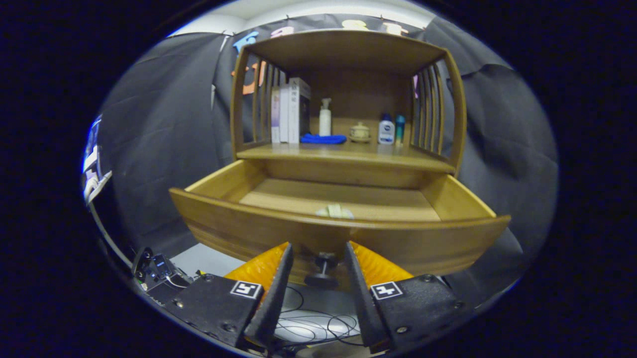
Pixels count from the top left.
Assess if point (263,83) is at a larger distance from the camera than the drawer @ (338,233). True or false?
true
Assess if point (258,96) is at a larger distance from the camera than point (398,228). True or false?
true
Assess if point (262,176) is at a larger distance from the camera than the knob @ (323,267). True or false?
true
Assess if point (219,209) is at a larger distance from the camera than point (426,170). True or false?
false
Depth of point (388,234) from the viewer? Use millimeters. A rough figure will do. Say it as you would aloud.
one hundred twenty-one millimetres
